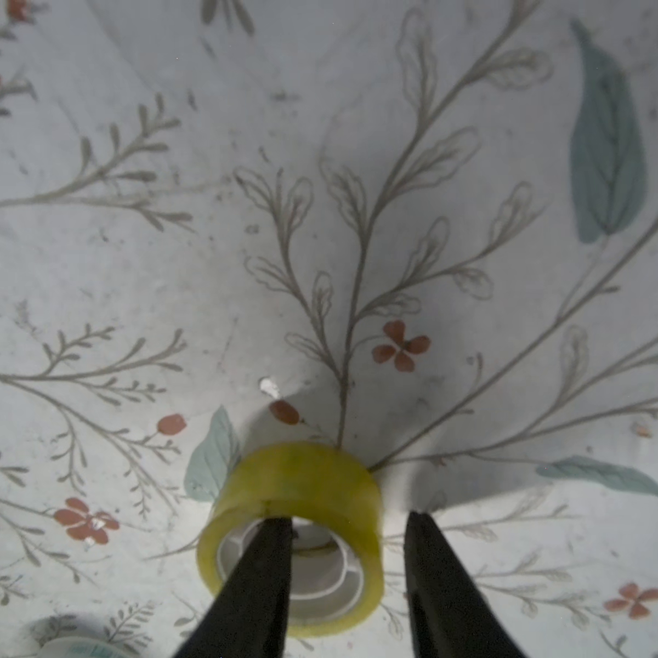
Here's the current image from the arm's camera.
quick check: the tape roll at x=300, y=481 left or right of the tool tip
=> Left
